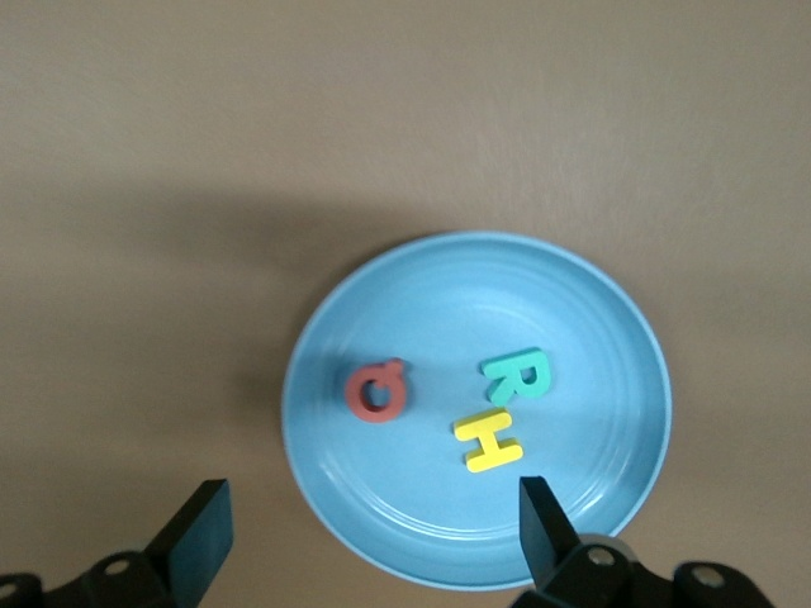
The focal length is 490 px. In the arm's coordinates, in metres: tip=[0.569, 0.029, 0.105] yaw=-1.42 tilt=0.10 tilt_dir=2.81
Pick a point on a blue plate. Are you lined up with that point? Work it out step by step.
Blue plate: pixel (594, 380)
Where the gripper would land: (394, 380)
Gap right in the picture ≈ 0.106 m
Gap up in the picture ≈ -0.001 m
Picture right, in the arm's axes = (cos(yaw), sin(yaw)) = (cos(-1.42), sin(-1.42)) = (0.150, -0.989)
Picture up, in the arm's axes = (-sin(yaw), cos(yaw)) = (0.989, 0.150)
Move = gap right * picture right + gap up * picture up = 0.106 * (0.150, -0.989) + (-0.001) * (0.989, 0.150) = (0.015, -0.105) m
Goal = tip + move = (0.569, 0.029) + (0.015, -0.105) = (0.584, -0.076) m
Length of the move = sqrt(0.015^2 + (-0.105)^2) = 0.106 m
Lined up (within 0.02 m)? 0.106 >= 0.02, so no
